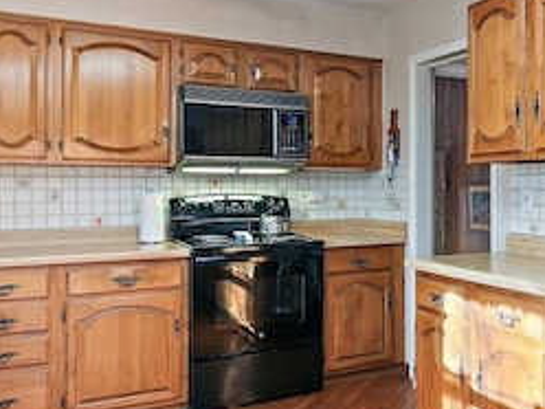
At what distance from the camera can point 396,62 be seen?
13.6 ft

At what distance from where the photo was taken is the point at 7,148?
11.9 feet

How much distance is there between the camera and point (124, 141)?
3.77 meters

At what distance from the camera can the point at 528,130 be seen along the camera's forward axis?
2.35 meters

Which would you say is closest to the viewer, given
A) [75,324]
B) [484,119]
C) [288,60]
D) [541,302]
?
[541,302]

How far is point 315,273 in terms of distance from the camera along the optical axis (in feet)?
12.5

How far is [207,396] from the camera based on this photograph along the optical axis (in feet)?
11.8

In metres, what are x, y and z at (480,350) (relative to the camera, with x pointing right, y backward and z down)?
(0.81, -2.31, 0.57)

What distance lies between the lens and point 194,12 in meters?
3.91

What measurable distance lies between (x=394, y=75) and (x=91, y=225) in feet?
6.94

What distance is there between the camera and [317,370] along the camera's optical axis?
12.5 feet

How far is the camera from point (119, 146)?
148 inches

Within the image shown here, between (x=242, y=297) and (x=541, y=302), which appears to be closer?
(x=541, y=302)

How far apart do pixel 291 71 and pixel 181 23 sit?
2.33ft

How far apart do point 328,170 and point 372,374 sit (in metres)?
1.42

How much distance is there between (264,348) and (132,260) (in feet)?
2.88

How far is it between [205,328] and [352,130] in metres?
1.61

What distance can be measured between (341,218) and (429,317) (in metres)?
1.88

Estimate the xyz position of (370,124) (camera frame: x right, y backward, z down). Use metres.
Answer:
(0.69, -4.27, -0.56)

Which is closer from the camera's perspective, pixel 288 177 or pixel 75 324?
pixel 75 324

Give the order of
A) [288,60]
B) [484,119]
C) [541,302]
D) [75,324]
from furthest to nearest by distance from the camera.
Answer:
[288,60]
[75,324]
[484,119]
[541,302]

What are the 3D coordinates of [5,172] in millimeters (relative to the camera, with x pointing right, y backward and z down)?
(-1408, -3887, -184)

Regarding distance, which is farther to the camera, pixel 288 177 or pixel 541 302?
pixel 288 177
